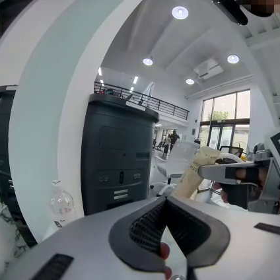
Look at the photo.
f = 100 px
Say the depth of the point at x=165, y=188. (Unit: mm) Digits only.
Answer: 1385
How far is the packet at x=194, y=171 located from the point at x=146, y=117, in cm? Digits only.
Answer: 55.2
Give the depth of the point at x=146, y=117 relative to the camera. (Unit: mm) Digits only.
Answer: 679
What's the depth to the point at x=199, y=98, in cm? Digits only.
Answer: 571.1
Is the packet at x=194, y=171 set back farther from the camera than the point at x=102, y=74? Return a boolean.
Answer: False
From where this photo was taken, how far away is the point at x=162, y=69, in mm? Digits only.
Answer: 5340
